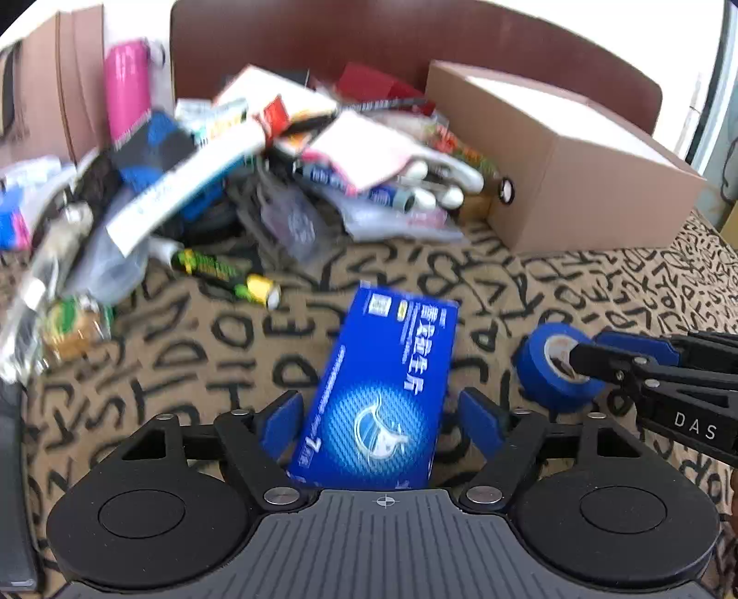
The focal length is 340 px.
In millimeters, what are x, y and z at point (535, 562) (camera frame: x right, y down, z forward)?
(25, 40, 41)

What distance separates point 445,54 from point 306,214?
34.3 centimetres

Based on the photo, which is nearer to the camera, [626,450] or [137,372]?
[626,450]

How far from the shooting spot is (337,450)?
0.134 meters

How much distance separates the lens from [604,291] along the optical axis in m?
0.265

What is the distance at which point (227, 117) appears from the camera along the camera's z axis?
23.9 cm

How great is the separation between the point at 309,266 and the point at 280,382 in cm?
9.5

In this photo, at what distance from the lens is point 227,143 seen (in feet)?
0.705

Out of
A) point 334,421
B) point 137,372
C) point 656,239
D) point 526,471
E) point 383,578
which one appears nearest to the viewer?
point 383,578

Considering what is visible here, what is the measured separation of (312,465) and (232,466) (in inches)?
2.47

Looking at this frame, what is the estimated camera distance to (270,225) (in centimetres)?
21.8

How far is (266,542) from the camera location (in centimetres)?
4.7

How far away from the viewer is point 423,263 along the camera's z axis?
25.3 centimetres

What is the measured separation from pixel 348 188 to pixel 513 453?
20.5cm

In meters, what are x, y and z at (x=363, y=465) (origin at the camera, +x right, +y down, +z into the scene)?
(-0.008, 0.062, 0.130)

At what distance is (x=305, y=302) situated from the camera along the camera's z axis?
0.217m

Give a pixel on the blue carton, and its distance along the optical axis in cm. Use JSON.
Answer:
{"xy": [385, 392], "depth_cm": 15.0}

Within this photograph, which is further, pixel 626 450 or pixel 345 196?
pixel 345 196
